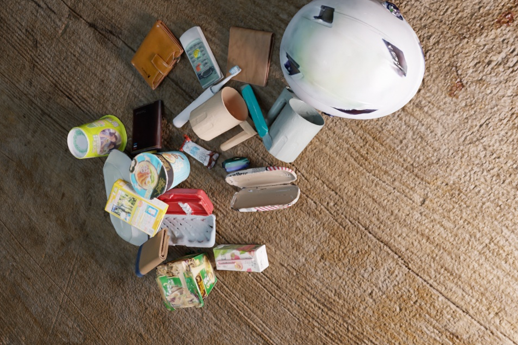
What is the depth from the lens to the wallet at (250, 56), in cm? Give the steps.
Opposite edges: (252, 29), (245, 83)
Actual size across the line of sight ≈ 11.5 cm
Size in pixels = √((252 − 245)² + (83 − 29)²) = 54 px
Focal length ≈ 500 px
Distance from the camera = focal length × actual size ÷ size in pixels = 500 × 11.5 ÷ 54 = 106.5 cm
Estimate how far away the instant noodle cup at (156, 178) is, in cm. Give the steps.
Opposite edges: (129, 174), (189, 174)
Actual size across the line of sight ≈ 14.2 cm
Size in pixels = 189 − 129 = 60 px
Distance from the camera = focal length × actual size ÷ size in pixels = 500 × 14.2 ÷ 60 = 118.3 cm
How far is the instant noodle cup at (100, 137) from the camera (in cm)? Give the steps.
Opposite edges: (68, 147), (125, 129)
Actual size across the line of sight ≈ 15.5 cm
Size in pixels = √((125 − 68)² + (147 − 129)²) = 60 px
Distance from the camera = focal length × actual size ÷ size in pixels = 500 × 15.5 ÷ 60 = 129.2 cm
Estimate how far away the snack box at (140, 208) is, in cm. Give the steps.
Opposite edges: (109, 193), (162, 221)
Actual size across the line of sight ≈ 14.3 cm
Size in pixels = √((162 − 109)² + (221 − 193)²) = 60 px
Distance from the camera = focal length × actual size ÷ size in pixels = 500 × 14.3 ÷ 60 = 119.2 cm
